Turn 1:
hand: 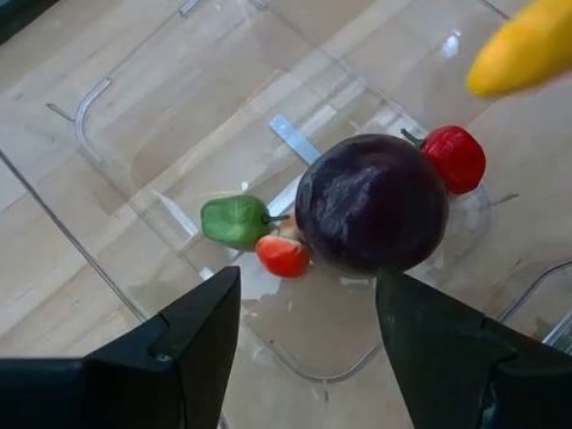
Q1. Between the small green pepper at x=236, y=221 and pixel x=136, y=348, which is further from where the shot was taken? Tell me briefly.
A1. The small green pepper at x=236, y=221 is deeper.

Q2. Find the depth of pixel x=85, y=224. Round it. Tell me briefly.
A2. It's about 23 centimeters away.

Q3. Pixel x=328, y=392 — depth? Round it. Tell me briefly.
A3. About 20 centimeters from the camera.

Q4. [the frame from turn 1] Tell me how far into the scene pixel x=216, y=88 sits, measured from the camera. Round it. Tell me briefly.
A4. Pixel x=216, y=88 sits about 24 centimeters away.

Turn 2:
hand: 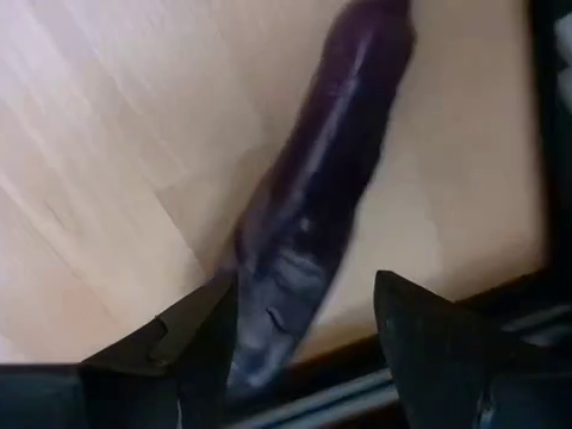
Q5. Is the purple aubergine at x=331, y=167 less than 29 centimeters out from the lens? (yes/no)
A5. Yes

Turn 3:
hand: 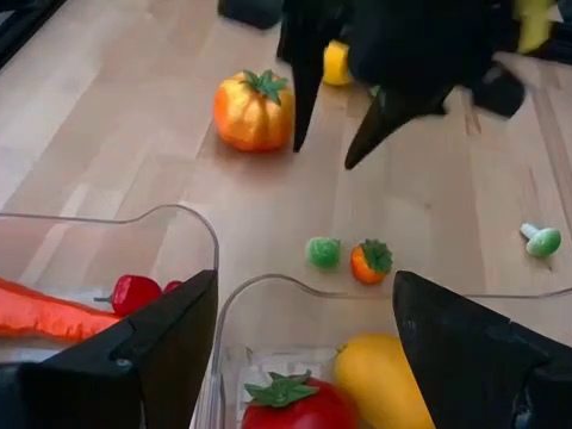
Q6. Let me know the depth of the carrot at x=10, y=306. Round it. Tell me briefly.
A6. Depth: 24 centimeters.

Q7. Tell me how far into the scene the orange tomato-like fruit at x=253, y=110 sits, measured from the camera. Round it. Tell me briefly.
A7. Estimated at 34 centimeters.

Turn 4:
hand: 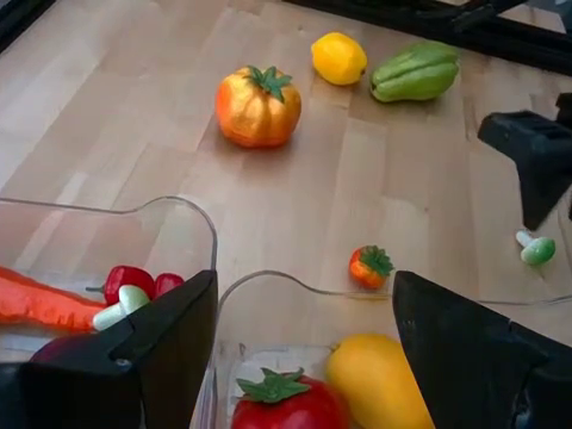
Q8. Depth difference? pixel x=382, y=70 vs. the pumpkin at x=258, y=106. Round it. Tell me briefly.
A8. Looks like 8 centimeters.

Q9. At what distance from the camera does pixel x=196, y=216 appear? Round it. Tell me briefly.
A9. Estimated at 33 centimeters.

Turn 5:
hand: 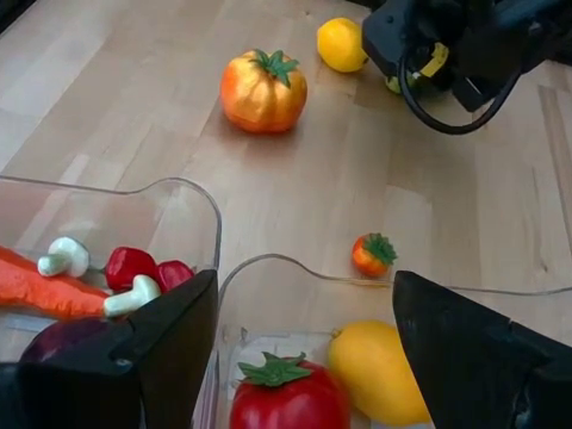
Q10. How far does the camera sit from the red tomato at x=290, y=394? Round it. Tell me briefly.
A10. Maybe 20 centimeters.

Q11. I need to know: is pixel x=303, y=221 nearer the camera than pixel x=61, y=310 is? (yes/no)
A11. No

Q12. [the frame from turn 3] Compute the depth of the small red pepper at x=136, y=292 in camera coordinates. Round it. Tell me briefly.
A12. Somewhere near 27 centimeters.

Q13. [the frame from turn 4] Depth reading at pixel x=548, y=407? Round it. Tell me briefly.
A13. Close to 6 centimeters.

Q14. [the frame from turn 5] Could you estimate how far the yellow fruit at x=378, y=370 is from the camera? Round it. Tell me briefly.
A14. That's 24 centimeters.

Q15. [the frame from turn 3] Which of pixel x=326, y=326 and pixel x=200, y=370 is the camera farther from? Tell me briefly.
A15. Probably pixel x=326, y=326.

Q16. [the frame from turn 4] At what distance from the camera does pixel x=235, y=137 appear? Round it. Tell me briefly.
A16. Roughly 36 centimeters from the viewpoint.

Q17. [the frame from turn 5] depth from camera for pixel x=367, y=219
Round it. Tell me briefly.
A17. Close to 35 centimeters.

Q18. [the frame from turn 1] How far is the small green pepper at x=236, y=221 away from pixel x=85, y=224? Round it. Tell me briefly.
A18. Around 10 centimeters.

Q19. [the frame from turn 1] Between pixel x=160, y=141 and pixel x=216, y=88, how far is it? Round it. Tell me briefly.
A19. ~5 centimeters

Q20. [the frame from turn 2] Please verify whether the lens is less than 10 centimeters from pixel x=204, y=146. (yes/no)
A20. No

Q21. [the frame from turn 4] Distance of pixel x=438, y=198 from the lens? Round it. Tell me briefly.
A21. 38 centimeters.

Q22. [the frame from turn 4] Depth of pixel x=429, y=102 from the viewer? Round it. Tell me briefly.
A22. It's roughly 46 centimeters from the lens.

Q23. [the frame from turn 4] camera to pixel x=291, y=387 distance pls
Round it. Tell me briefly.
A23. 21 centimeters from the camera.

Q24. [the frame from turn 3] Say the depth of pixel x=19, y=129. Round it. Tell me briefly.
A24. Around 37 centimeters.

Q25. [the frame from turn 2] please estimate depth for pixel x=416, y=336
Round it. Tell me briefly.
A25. Close to 8 centimeters.

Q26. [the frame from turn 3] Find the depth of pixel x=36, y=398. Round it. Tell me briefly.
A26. It's 4 centimeters away.

